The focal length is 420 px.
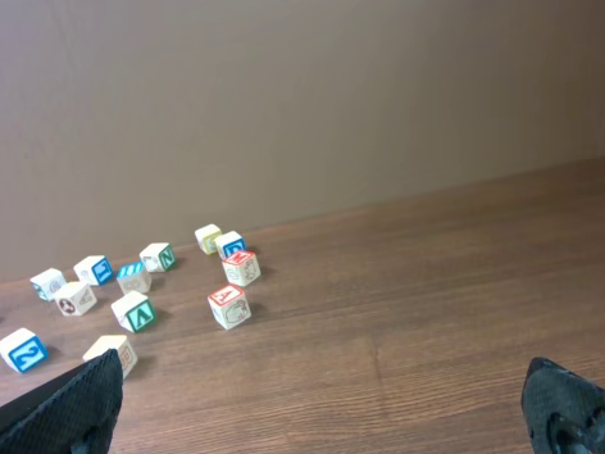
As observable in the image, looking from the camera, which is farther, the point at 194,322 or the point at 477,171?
the point at 477,171

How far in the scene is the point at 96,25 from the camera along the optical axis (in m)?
0.514

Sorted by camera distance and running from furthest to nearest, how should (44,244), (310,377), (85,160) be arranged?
(44,244) → (85,160) → (310,377)

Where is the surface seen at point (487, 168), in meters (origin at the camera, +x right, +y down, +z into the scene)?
(0.286, -0.090, 0.625)

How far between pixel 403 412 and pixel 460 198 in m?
0.380

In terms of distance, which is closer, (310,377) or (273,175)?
(310,377)

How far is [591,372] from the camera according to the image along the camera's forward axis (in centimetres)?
29.3

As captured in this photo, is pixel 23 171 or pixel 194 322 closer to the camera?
pixel 194 322

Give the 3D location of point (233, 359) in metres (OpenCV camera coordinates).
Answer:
(-0.063, 0.124, 0.391)

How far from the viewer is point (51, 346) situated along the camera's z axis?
0.473m

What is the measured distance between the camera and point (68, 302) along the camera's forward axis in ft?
1.683

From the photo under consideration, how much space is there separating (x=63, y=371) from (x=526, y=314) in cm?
45.0

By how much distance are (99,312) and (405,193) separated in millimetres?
452

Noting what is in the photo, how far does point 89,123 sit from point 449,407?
547 mm

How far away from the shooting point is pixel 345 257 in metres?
0.517

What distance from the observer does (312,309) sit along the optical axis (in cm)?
43.4

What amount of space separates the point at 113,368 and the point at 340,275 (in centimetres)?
39.9

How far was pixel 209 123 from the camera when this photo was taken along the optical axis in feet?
1.890

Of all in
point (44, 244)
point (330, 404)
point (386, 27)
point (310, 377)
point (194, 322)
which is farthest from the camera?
point (44, 244)

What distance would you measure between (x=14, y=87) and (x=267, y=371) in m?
0.485

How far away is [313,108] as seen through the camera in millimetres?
573

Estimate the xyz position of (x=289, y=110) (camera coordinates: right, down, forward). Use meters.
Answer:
(-0.018, -0.160, 0.573)

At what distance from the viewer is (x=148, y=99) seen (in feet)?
1.828
